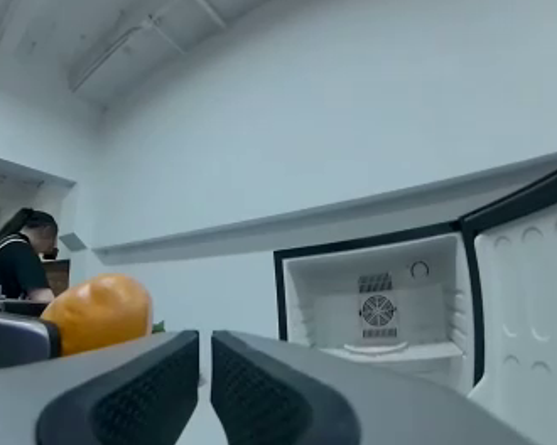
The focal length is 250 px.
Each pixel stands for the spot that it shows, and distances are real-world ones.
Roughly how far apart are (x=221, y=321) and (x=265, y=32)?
78.04 inches

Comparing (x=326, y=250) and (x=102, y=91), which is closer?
(x=326, y=250)

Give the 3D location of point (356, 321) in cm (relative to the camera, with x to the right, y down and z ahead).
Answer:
(22.3, 26.7, 70.7)

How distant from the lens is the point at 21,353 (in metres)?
0.071

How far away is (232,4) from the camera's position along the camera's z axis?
1.678m

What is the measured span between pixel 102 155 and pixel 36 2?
1.558 meters

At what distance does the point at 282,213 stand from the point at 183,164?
2.632 ft

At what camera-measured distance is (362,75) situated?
1.340 m

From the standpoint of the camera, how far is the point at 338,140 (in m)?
1.311

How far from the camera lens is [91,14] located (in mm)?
1427

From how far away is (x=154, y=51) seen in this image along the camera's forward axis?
6.141 ft

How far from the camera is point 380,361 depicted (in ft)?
1.861

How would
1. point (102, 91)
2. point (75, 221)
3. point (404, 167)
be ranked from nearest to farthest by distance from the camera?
point (404, 167) → point (75, 221) → point (102, 91)

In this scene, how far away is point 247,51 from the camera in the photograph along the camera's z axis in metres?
1.654

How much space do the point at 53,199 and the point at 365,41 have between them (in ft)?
10.089

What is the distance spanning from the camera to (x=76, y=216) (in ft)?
5.799

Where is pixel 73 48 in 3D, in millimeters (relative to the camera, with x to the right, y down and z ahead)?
(-1896, -1775, 1642)

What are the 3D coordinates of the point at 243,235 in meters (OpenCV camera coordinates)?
(-0.192, 0.073, 1.451)

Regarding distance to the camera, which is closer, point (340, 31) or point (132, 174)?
point (340, 31)

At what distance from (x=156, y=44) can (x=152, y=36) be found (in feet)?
0.305

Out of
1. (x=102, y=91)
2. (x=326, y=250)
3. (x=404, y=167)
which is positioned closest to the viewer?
(x=326, y=250)

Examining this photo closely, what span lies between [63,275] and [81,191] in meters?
0.853
